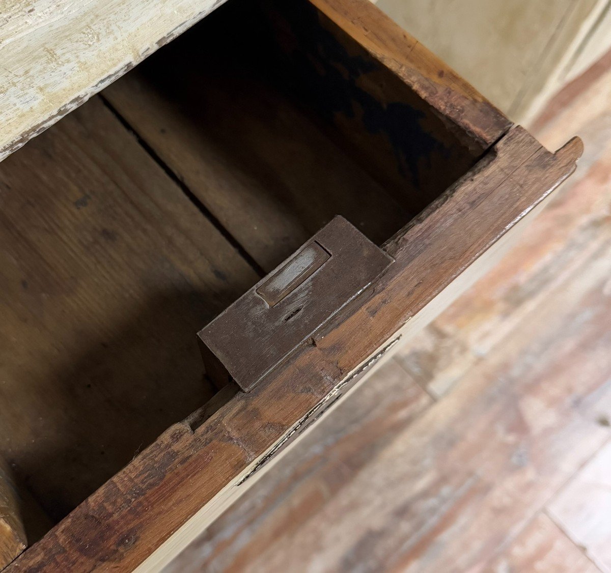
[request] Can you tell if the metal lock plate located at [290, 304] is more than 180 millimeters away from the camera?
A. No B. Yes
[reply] B
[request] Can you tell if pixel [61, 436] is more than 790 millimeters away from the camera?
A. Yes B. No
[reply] B
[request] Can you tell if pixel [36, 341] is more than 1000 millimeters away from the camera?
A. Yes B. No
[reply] B
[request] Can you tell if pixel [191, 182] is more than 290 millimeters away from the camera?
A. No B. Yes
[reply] B
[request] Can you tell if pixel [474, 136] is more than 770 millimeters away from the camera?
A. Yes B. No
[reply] B
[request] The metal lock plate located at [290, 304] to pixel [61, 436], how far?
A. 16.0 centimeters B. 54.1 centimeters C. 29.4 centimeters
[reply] A
